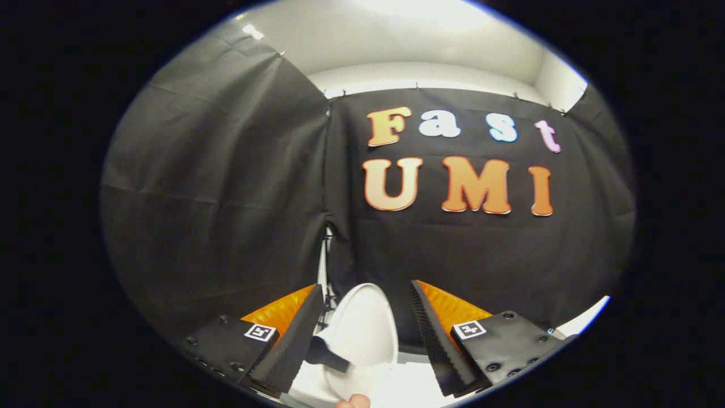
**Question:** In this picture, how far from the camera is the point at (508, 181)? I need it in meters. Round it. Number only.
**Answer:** 0.71

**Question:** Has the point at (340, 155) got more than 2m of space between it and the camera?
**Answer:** no

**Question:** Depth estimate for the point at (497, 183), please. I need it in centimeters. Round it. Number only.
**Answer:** 74

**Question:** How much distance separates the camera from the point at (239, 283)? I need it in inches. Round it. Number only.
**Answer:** 24

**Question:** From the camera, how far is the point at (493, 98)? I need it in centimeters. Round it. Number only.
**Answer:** 74

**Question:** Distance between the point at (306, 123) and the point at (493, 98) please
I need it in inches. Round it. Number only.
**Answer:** 46

